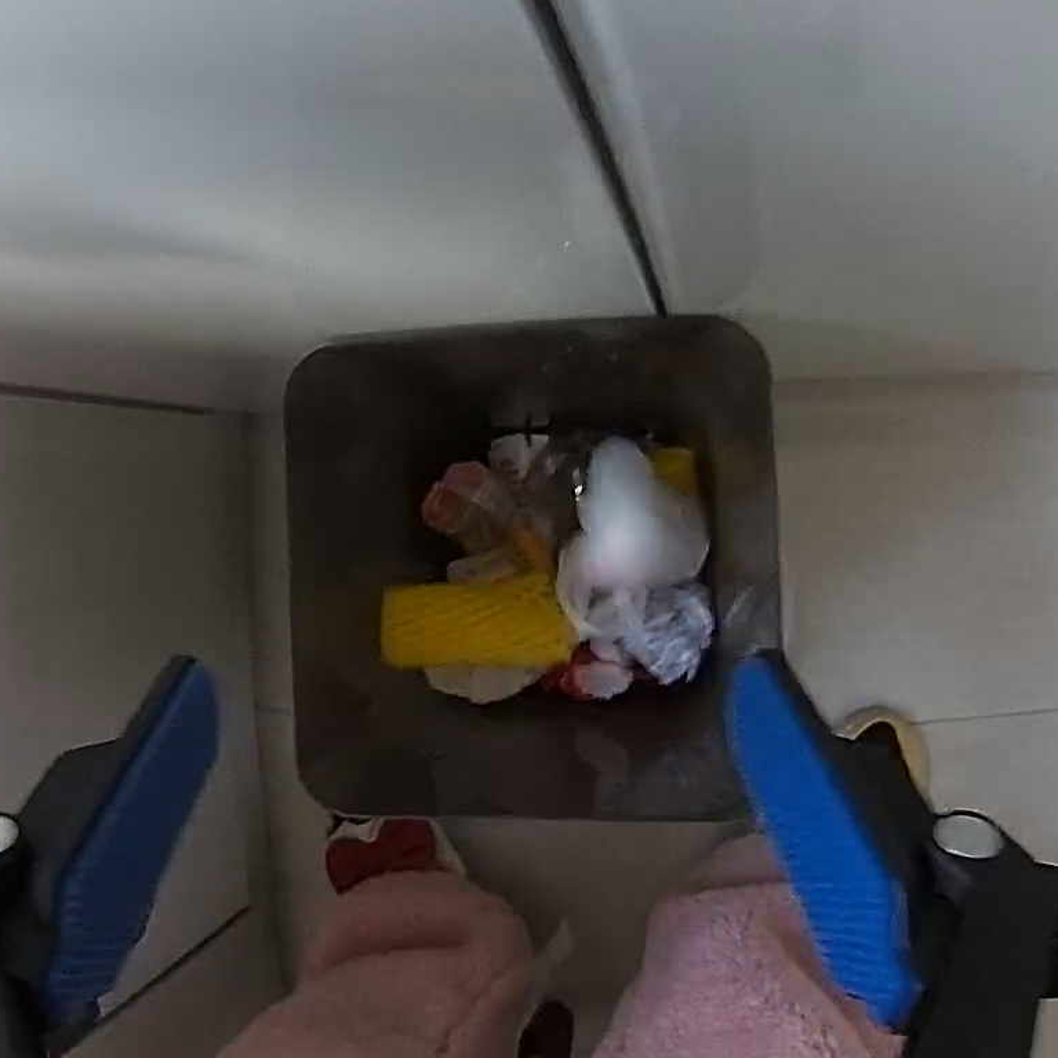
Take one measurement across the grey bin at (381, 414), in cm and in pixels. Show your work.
Physical size ≈ 19.6 cm
Opposite edges: (291, 579), (777, 565)
Apparent size = √((777 − 291)² + (579 − 565)²) = 486 px
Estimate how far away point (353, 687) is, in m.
0.39
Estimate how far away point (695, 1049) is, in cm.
32.5
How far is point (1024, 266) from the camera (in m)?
0.24
